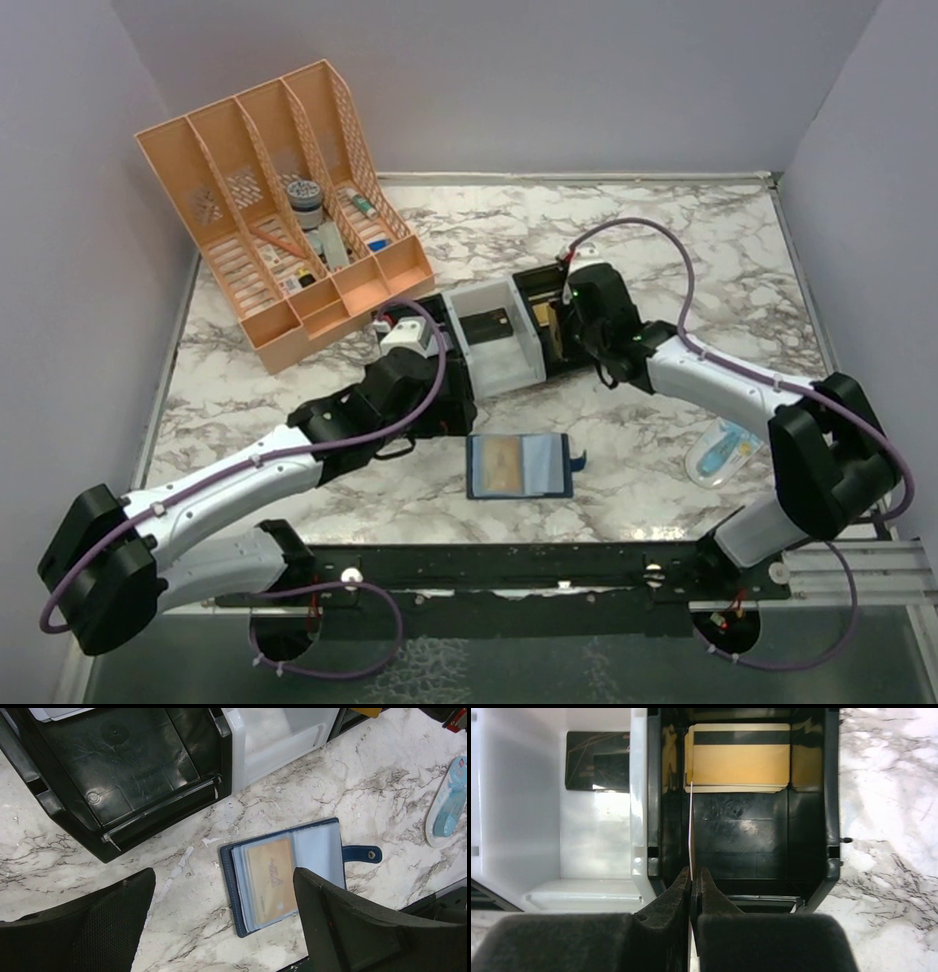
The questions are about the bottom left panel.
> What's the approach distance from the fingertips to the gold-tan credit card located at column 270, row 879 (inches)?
I'd say 2.2in.
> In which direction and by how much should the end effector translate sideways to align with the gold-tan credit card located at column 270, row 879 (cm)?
Maybe 4.6cm to the right.
